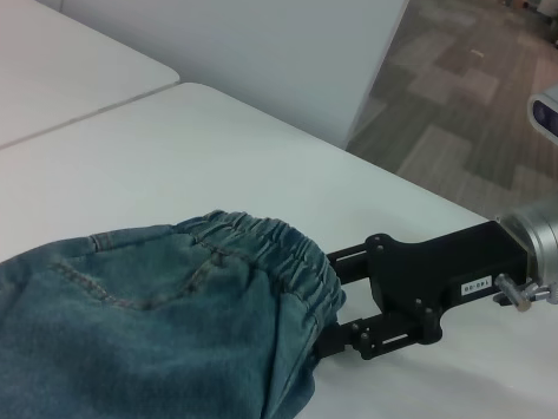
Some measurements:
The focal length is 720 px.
camera distance: the open hallway located at column 476, row 74 less than the gathered waistband located at column 264, row 253? Yes or no?

No

does the wall panel located at column 241, row 15 sit closer to the lens than the spot at column 491, row 137 does
Yes or no?

Yes

What's the as-the-crow-flies distance from the open hallway located at column 476, row 74 to the gathered waistband located at column 264, row 253? (Unit: cm)

About 326.5 cm.

What's the distance to the spot at column 529, row 18 from the camera position? (Unit: cm)

Roughly 474.5 cm from the viewpoint.

